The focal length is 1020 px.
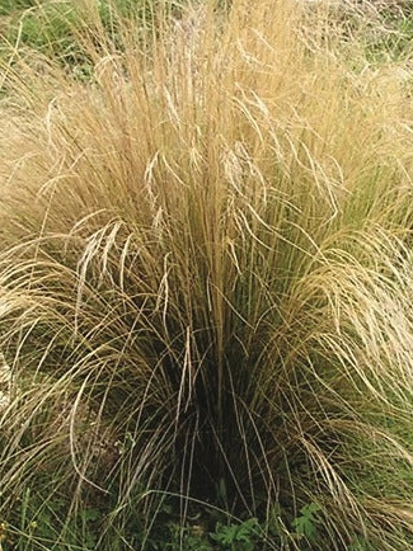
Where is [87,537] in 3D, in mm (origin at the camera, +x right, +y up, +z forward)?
(-227, -499, 1967)

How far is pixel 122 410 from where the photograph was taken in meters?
2.07

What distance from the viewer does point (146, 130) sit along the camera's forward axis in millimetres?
2111

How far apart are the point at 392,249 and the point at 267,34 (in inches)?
23.4

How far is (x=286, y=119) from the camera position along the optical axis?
215 cm

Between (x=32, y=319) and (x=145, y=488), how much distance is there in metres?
0.44

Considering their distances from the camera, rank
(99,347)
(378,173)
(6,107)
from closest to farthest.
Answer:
(99,347) → (378,173) → (6,107)

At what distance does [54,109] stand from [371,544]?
1123 millimetres

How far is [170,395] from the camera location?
6.84 ft

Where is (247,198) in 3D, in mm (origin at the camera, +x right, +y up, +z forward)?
(80, 152, 2019)

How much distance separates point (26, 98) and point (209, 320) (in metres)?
0.74

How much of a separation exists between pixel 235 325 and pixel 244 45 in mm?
633

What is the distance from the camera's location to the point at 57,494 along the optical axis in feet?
6.69

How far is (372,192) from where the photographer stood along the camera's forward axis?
2348mm

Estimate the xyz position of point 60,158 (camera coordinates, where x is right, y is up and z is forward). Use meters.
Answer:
(-0.30, 0.24, 2.12)

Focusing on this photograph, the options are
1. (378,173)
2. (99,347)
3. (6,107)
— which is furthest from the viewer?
(6,107)

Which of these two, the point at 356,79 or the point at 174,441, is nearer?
the point at 174,441

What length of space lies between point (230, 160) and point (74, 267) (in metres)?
0.41

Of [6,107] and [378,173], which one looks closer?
[378,173]

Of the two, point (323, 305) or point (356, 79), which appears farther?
point (356, 79)

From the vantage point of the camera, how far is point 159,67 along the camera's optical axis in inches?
86.1

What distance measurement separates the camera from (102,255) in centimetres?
199

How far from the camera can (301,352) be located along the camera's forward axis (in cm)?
204
